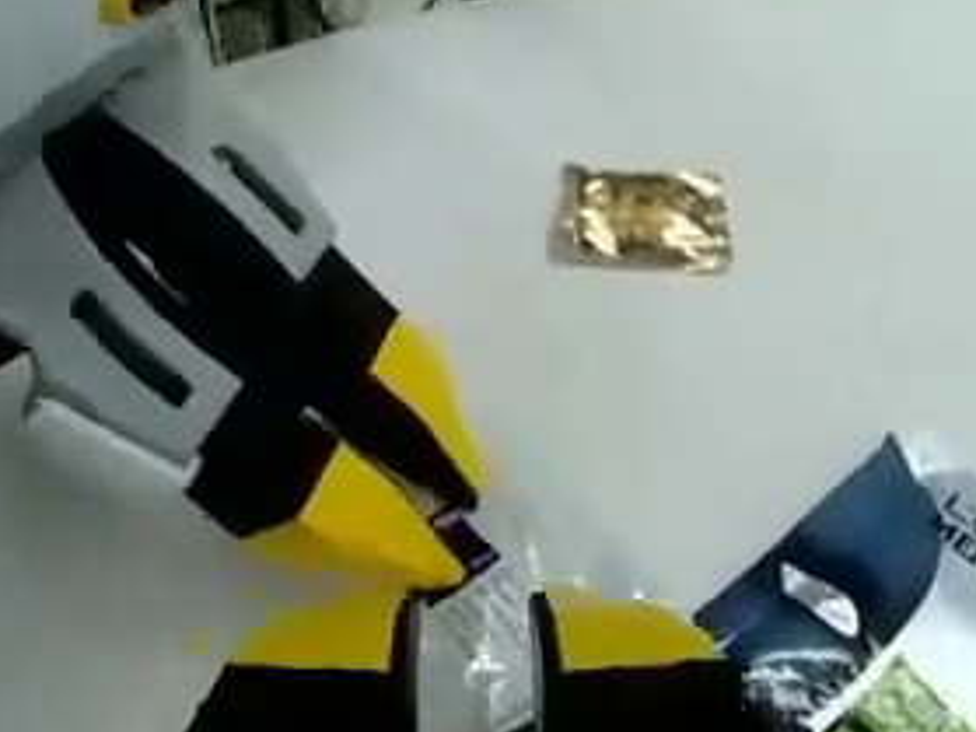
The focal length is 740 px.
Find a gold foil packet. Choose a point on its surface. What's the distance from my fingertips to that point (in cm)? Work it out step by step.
Where the fingertips would meet: pixel (539, 569), depth ≈ 12.8 cm
Gold foil packet: pixel (624, 218), depth ≈ 27.4 cm
Ahead = object depth - fingertip depth = 27.4 - 12.8 = 14.6 cm
Right of the fingertips ≈ 4.4 cm
Down from the fingertips ≈ -7.3 cm
Total distance = √(ahead² + right² + down²) = √(14.6² + 4.4² + (-7.3)²) = 16.9 cm
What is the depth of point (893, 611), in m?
0.143
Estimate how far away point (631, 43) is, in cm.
40.9
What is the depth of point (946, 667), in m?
0.128
